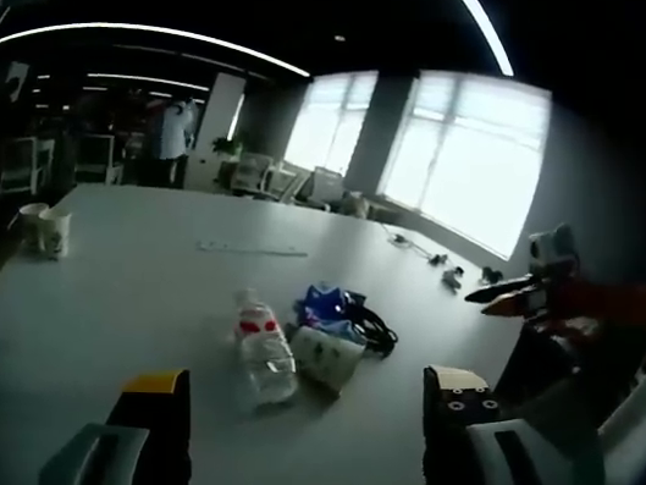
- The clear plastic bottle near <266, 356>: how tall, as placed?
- 0.058 m
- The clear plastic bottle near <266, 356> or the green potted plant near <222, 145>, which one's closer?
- The clear plastic bottle
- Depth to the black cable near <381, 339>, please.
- 0.419 m
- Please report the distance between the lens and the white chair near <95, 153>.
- 1.651 m
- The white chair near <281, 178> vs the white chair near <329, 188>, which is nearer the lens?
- The white chair near <329, 188>
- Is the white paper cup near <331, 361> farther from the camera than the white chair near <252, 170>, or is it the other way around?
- The white chair
